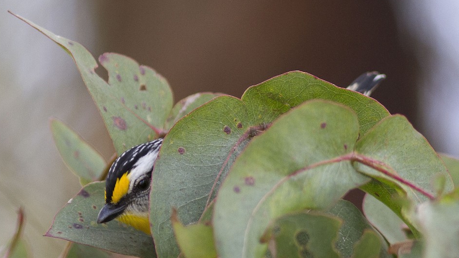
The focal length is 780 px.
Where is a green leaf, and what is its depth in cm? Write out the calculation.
Position in the image: (223, 142)
Opposite edges: (150, 202), (321, 80)
Size in the image = √((321 - 150)² + (202 - 80)²) = 210 px
Physical size ≈ 6.5 cm
Depth = focal length × physical size / size in the image = 780 × 6.5 / 210 = 24.1 cm
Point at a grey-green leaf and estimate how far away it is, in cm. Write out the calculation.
Position in the image: (284, 181)
Opposite edges: (220, 254), (345, 107)
Size in the image = √((345 - 220)² + (254 - 107)²) = 193 px
Physical size ≈ 5.2 cm
Depth = focal length × physical size / size in the image = 780 × 5.2 / 193 = 21.0 cm
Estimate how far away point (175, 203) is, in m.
0.24
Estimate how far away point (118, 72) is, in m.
0.29
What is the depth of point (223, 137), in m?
0.24
